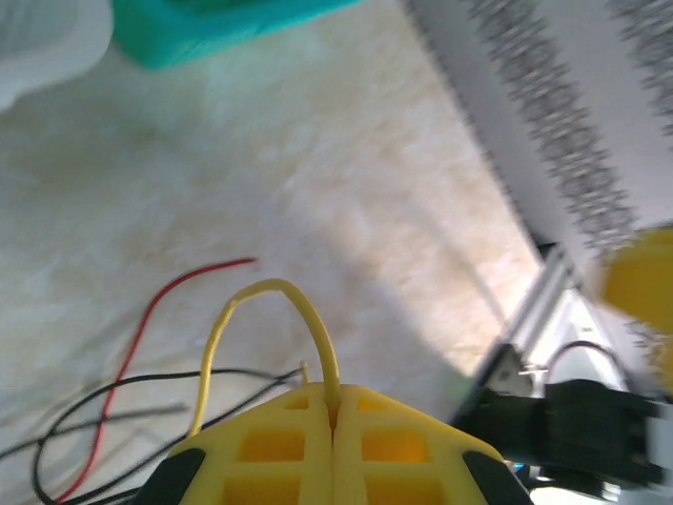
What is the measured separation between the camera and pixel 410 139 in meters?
0.468

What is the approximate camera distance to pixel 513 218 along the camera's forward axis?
0.563 metres

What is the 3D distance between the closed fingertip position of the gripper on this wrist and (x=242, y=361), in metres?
0.222

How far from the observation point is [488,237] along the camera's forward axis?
0.517 metres

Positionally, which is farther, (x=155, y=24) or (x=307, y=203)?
(x=307, y=203)

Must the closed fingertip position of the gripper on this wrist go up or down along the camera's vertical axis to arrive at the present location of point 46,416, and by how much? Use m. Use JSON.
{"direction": "down", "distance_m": 0.056}

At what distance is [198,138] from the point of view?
31.8cm

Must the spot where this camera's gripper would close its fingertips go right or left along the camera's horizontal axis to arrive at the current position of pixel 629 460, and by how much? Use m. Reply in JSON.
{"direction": "right", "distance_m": 0.219}

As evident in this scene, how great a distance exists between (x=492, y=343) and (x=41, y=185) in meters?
0.455

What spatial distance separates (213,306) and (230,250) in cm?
4.4

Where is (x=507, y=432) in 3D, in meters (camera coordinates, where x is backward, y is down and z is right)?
(-0.378, 0.163, 0.164)

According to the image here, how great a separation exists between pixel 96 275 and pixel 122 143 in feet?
0.307

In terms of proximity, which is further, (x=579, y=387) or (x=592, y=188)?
(x=592, y=188)

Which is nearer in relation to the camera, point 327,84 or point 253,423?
point 253,423

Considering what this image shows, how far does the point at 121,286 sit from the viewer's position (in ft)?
0.873

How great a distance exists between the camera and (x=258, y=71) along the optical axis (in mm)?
365

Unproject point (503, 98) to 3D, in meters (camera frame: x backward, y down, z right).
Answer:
(-0.562, -0.216, 0.238)

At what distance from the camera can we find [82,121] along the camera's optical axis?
272 mm

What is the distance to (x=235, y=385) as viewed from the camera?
295 mm

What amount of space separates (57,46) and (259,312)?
0.672ft

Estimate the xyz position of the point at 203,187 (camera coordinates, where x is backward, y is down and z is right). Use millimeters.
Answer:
(-313, -52, -95)

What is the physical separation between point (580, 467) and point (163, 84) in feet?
1.415

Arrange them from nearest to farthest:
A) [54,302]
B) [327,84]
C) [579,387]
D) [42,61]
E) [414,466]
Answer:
[414,466] → [42,61] → [54,302] → [579,387] → [327,84]

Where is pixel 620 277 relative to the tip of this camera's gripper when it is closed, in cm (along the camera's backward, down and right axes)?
(-5.0, -2.7, 10.2)

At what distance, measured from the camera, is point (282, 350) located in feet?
1.057

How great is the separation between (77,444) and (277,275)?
17.0 cm

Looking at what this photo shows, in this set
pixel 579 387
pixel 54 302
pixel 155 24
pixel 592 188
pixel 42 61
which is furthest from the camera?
pixel 592 188
